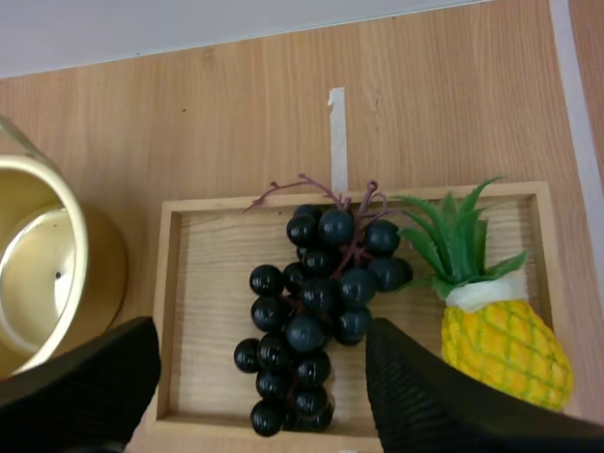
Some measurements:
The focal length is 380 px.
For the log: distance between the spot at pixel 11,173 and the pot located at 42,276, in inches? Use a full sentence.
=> The real-world distance between the spot at pixel 11,173 and the pot located at 42,276 is approximately 3.7in.
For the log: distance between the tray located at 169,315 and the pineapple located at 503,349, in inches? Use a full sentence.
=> The real-world distance between the tray located at 169,315 and the pineapple located at 503,349 is approximately 8.4in.
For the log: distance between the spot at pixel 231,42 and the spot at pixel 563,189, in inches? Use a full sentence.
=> The real-world distance between the spot at pixel 231,42 and the spot at pixel 563,189 is approximately 11.0in.
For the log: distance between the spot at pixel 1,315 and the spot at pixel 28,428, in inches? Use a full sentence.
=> The real-world distance between the spot at pixel 1,315 and the spot at pixel 28,428 is approximately 12.6in.
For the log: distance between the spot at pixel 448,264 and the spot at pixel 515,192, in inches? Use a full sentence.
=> The real-world distance between the spot at pixel 448,264 and the spot at pixel 515,192 is approximately 2.8in.
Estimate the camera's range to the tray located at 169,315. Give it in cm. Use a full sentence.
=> The range from the camera to the tray located at 169,315 is 27.0cm.
